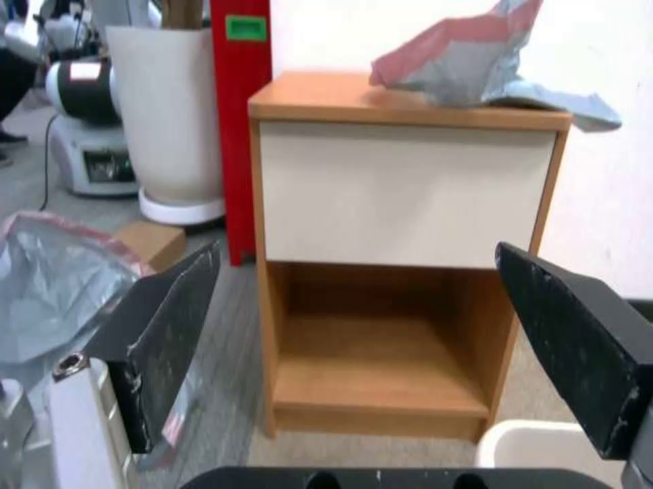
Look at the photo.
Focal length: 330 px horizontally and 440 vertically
### If you measured from the camera, how much farther would the point at x=57, y=180 be than the bag @ x=469, y=60? Answer in centimetres.
Just about 115.7 centimetres.

### If you measured from the camera, how much farther would the point at x=51, y=47 be than the point at x=434, y=144? Answer in centimetres.
Just about 101.8 centimetres.

### If you measured from the camera, how much farther would the point at x=360, y=285 be than the point at x=341, y=377? Answer in centimetres.
Just about 21.8 centimetres.

### Using depth, how far is the point at x=415, y=357 from the bag @ x=469, y=60? Answer in centimetres.
My estimate is 44.0 centimetres.

### how far away is the point at x=415, y=357 from the camera in this shot
Answer in centimetres.
It's roughly 65.4 centimetres from the lens.

### How far into the scene is the point at x=519, y=399, counting from the camera? Answer in centimetres.
It's about 66.7 centimetres away.

### How much is the distance from the point at x=57, y=180 to the point at x=341, y=377? Answer in centimetres.
Around 159.0 centimetres.

